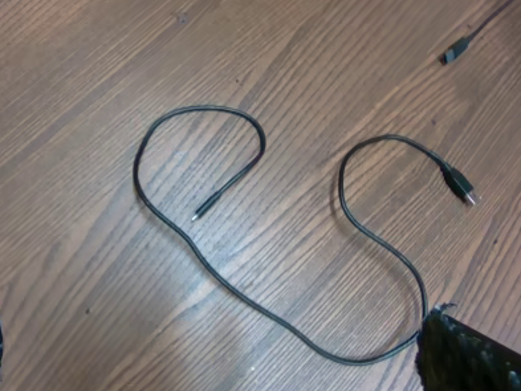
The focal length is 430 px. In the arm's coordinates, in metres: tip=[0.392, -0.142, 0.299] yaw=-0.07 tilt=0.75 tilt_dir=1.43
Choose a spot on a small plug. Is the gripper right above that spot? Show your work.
Small plug: at (460, 186)
Where the gripper would land: (189, 314)
Offset right in the image ≈ 0.274 m
Offset up in the image ≈ 0.128 m
Image right, in the arm's axes = (cos(yaw), sin(yaw)) = (cos(-0.07), sin(-0.07)) = (0.998, -0.070)
Image up, in the arm's axes = (-sin(yaw), cos(yaw)) = (0.070, 0.998)
Move = offset right * image right + offset up * image up = 0.274 * (0.998, -0.070) + 0.128 * (0.070, 0.998) = (0.282, 0.109) m
Goal = tip + move = (0.392, -0.142) + (0.282, 0.109) = (0.674, -0.033) m
Length of the move = sqrt(0.282^2 + 0.109^2) = 0.302 m
Lined up (within 0.02 m)? 0.302 >= 0.02, so no
